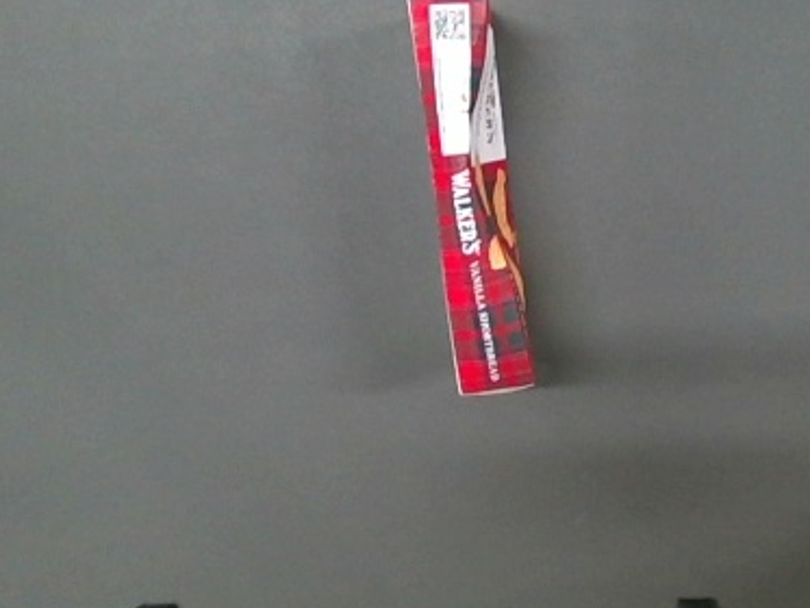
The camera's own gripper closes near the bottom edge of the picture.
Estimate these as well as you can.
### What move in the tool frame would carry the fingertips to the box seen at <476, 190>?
right by 0.9 cm / up by 8.2 cm / forward by 27.9 cm

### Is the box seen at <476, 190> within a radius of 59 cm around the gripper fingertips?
yes

